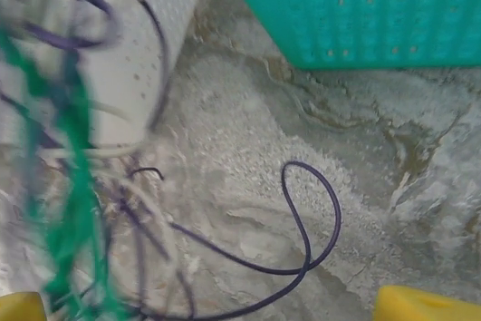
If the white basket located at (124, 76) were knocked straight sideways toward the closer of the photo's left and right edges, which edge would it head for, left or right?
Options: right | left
left
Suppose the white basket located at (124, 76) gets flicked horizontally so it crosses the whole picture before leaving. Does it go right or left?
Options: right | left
right
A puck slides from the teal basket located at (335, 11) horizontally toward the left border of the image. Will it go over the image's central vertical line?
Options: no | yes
yes
